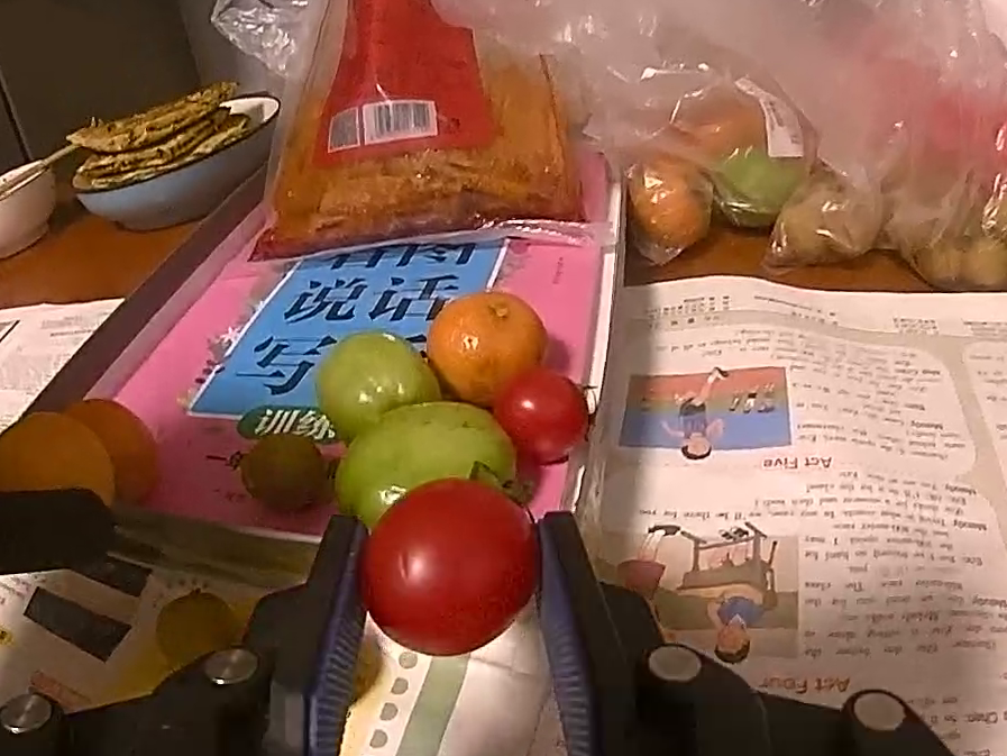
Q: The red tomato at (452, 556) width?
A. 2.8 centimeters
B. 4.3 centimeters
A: A
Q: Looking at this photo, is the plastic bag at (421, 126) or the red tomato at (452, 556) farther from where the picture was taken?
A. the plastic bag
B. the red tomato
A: A
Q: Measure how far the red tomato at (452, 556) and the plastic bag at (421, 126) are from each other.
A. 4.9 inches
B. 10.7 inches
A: B
